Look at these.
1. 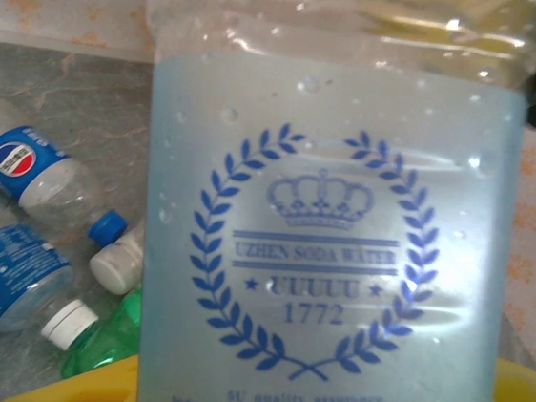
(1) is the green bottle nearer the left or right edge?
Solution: Left.
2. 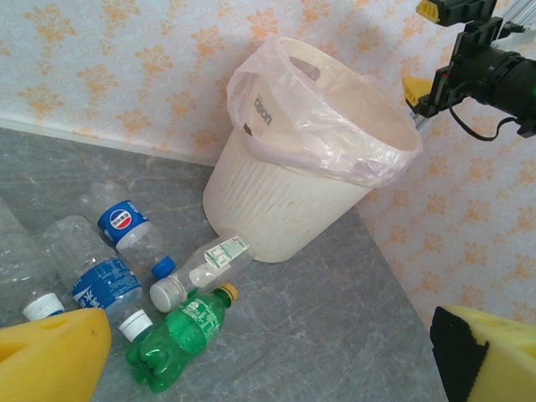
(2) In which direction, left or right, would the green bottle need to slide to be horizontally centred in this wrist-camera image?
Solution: Right.
